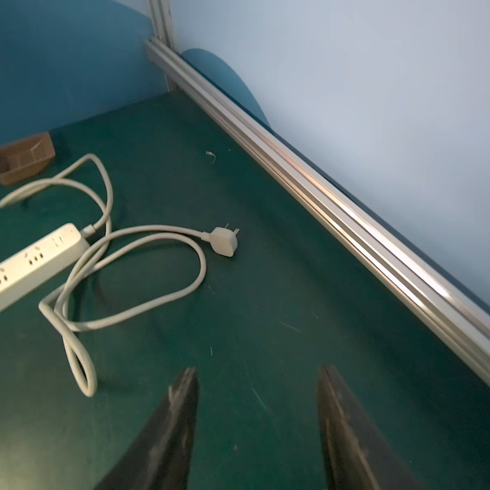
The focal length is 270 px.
how far the plug from gripper fingers
[1] 0.27 m [2] 0.18 m
1

